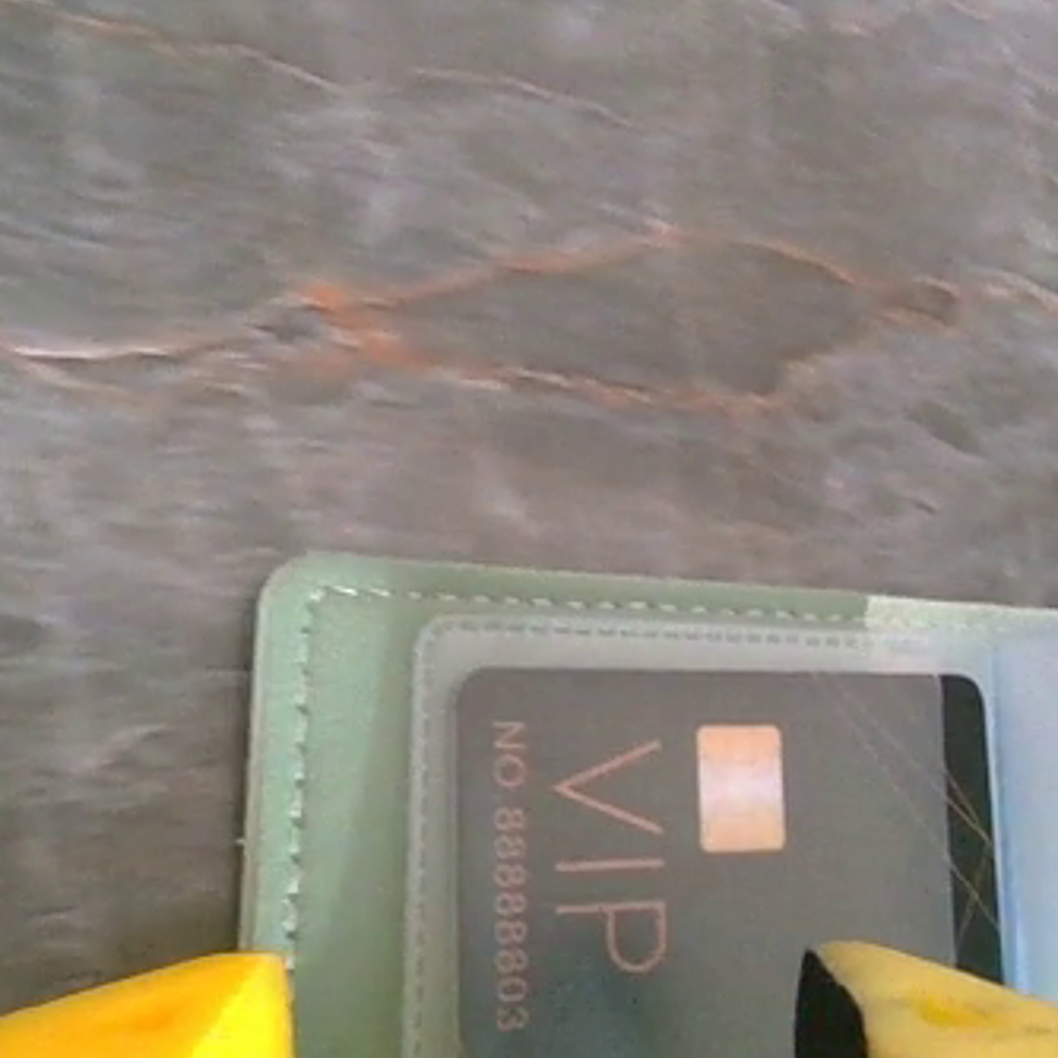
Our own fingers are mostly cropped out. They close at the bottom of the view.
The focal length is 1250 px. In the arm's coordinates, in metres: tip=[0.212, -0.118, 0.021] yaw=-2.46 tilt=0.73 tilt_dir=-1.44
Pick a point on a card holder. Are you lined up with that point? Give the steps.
Card holder: pixel (340, 837)
Where the gripper would land if lowered vertically: (454, 983)
Offset right in the picture ≈ -0.011 m
Offset up in the picture ≈ 0.012 m
Picture right, in the arm's axes = (cos(yaw), sin(yaw)) = (cos(-2.46), sin(-2.46)) = (-0.777, -0.630)
Picture up, in the arm's axes = (-sin(yaw), cos(yaw)) = (0.630, -0.777)
Move = offset right · picture right + offset up · picture up = -0.011 · (-0.777, -0.630) + 0.012 · (0.630, -0.777) = (0.016, -0.002) m
New position = tip + move = (0.212, -0.118) + (0.016, -0.002) = (0.228, -0.120) m
Distance to move = √(0.016² + (-0.002)²) = 0.016 m
Lined up (within 0.02 m)? 0.016 < 0.02, so yes
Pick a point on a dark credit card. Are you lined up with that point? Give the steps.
Dark credit card: pixel (714, 872)
Where the gripper would land if lowered vertically: (454, 983)
Offset right in the picture ≈ 0.026 m
Offset up in the picture ≈ 0.008 m
Picture right, in the arm's axes = (cos(yaw), sin(yaw)) = (cos(-2.46), sin(-2.46)) = (-0.777, -0.630)
Picture up, in the arm's axes = (-sin(yaw), cos(yaw)) = (0.630, -0.777)
Move = offset right · picture right + offset up · picture up = 0.026 · (-0.777, -0.630) + 0.008 · (0.630, -0.777) = (-0.015, -0.023) m
New position = tip + move = (0.212, -0.118) + (-0.015, -0.023) = (0.197, -0.141) m
Distance to move = √((-0.015)² + (-0.023)²) = 0.027 m
Lined up (within 0.02 m)? 0.027 ≥ 0.02, so no
